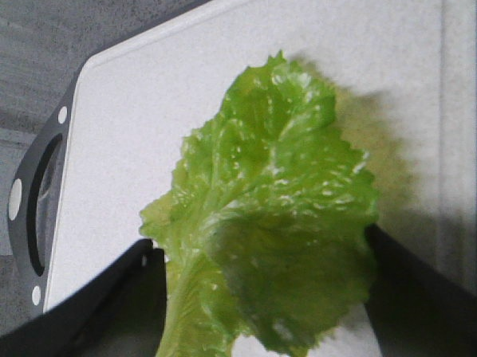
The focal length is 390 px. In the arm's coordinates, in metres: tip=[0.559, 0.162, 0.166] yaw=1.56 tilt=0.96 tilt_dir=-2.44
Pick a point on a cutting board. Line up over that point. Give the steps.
Cutting board: at (392, 37)
Where the gripper would land: (262, 264)
Offset right in the image ≈ 0.035 m
Offset up in the image ≈ 0.074 m
Image right, in the arm's axes = (cos(yaw), sin(yaw)) = (cos(1.56), sin(1.56)) = (0.011, 1.000)
Image up, in the arm's axes = (-sin(yaw), cos(yaw)) = (-1.000, 0.011)
Move = offset right · image right + offset up · image up = 0.035 · (0.011, 1.000) + 0.074 · (-1.000, 0.011) = (-0.074, 0.036) m
Target = tip + move = (0.559, 0.162) + (-0.074, 0.036) = (0.485, 0.198) m
Distance to move = √((-0.074)² + 0.036²) = 0.082 m
Lined up before the move (within 0.02 m)? 0.082 ≥ 0.02, so no
